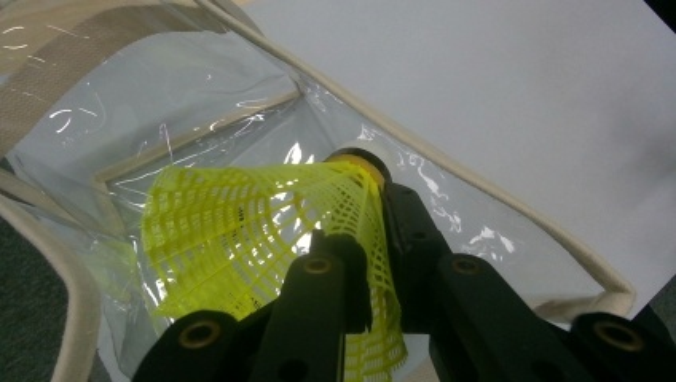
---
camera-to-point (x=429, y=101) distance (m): 0.387
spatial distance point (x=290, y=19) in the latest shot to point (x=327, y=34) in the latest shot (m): 0.043
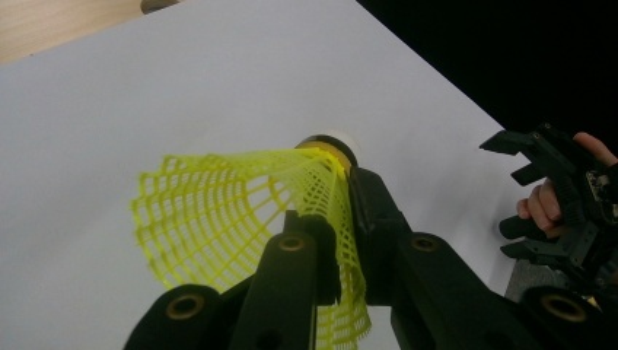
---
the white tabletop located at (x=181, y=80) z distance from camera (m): 0.326
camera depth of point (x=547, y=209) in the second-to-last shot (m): 0.374
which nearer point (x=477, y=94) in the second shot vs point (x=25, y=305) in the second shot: point (x=25, y=305) in the second shot
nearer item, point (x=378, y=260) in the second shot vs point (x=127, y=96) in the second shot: point (x=378, y=260) in the second shot
